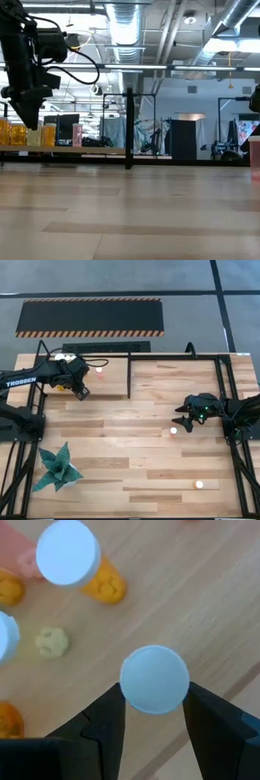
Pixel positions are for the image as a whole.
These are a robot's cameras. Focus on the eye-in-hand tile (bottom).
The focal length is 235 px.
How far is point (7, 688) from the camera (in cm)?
17.1
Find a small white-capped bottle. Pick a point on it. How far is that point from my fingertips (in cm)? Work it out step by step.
Where the fingertips would meet: at (154, 693), depth ≈ 11.0 cm
Small white-capped bottle: at (154, 679), depth ≈ 9.0 cm
Ahead = object depth − fingertip depth = 9.0 − 11.0 = -2.0 cm
Right of the fingertips ≈ -0.2 cm
Down from the fingertips ≈ -0.8 cm
Total distance = √(ahead² + right² + down²) = √((-2.0)² + (-0.2)² + (-0.8)²) = 2.2 cm
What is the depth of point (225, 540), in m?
0.138
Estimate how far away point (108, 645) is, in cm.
15.4
